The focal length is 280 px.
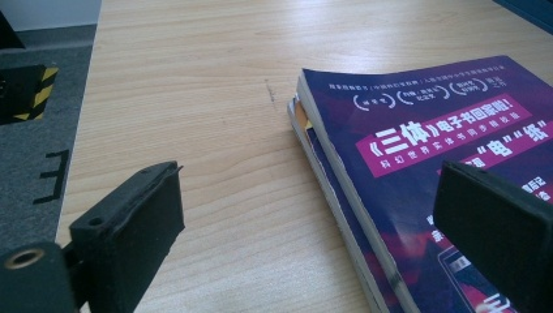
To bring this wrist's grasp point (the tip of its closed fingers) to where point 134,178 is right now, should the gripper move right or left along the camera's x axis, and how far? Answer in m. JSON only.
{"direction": "left", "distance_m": 0.050}

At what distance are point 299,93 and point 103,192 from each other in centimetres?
14.0

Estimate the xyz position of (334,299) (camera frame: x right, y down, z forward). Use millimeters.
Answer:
(29, 72, 143)

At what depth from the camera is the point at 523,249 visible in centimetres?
6.5

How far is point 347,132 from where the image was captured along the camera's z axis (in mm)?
163

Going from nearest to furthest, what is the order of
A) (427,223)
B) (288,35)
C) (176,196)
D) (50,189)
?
(176,196) → (427,223) → (288,35) → (50,189)

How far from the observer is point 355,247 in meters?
0.134

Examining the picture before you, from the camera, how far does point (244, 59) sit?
27.0 centimetres

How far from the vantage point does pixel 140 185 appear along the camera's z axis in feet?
0.244

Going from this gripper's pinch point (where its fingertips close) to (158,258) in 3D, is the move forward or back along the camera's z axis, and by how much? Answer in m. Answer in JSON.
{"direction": "back", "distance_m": 0.036}

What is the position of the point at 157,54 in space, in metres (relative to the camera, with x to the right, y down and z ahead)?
(-0.115, -0.098, 0.270)

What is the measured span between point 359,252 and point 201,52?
0.233 metres

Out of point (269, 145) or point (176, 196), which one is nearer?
point (176, 196)

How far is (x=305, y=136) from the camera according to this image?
0.174 meters

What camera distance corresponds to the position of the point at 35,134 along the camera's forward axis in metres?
1.000

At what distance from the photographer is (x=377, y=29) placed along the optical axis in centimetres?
31.5

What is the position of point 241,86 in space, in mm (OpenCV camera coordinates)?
(-30, -60, 244)

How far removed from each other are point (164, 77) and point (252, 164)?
12.5 cm

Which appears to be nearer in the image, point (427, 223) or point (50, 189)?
point (427, 223)

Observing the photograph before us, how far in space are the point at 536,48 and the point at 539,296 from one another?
355 millimetres

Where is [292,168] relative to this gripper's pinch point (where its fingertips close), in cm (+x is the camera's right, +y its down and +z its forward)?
(0.1, 0.1, 7.9)

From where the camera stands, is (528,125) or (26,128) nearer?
(528,125)

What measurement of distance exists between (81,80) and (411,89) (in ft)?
4.496

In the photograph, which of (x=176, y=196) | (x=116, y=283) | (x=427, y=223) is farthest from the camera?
(x=427, y=223)

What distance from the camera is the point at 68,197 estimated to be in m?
0.174

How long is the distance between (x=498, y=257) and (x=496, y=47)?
321 mm

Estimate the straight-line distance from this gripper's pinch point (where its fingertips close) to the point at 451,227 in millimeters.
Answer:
54
